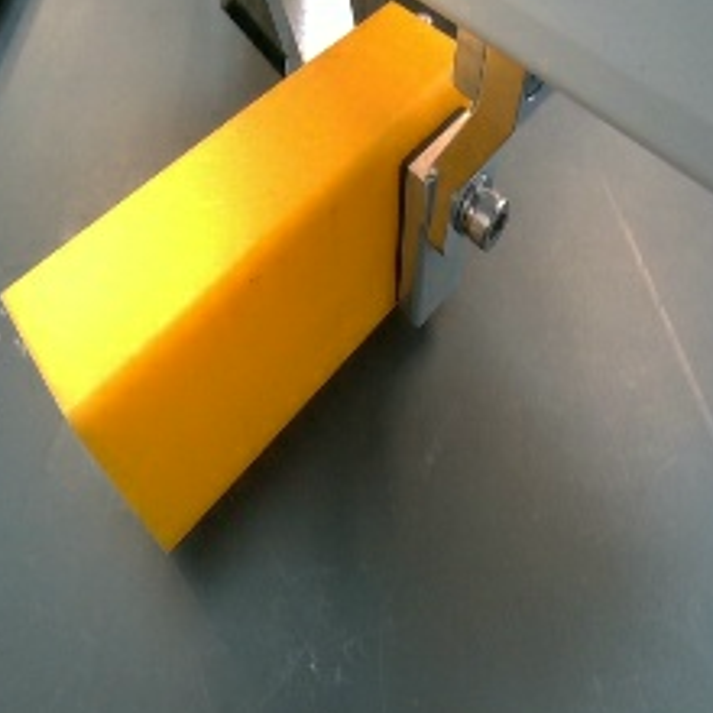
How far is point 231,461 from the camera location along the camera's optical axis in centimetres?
10.9

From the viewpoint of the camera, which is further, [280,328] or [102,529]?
[102,529]

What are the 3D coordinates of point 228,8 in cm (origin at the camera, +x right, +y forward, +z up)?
(-4.4, 17.0, 9.0)

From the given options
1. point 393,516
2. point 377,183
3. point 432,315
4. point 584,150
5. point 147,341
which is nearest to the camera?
point 147,341

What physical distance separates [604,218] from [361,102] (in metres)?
0.103

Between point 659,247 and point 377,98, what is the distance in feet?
0.361

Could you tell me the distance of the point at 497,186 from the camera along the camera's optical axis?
0.176m

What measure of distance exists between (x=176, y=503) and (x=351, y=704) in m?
0.048

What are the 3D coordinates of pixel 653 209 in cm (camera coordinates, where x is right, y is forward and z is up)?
(10.0, 16.9, 3.8)

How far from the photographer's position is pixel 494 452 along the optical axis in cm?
13.2

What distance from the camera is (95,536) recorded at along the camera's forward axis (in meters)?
0.125

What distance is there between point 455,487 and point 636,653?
0.153 ft

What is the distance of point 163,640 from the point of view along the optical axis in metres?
0.114

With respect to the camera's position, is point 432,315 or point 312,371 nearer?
point 312,371

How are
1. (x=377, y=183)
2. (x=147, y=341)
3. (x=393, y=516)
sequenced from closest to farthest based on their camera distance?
1. (x=147, y=341)
2. (x=377, y=183)
3. (x=393, y=516)

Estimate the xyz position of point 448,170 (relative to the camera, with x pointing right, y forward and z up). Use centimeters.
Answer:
(1.9, 10.4, 2.9)

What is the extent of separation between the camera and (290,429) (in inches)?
5.38

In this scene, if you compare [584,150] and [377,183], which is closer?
[377,183]

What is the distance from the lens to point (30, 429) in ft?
0.458

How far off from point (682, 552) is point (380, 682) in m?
0.074

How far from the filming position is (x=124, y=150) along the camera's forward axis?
0.193m

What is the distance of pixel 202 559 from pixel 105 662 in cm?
2.6

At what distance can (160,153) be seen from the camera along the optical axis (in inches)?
7.51
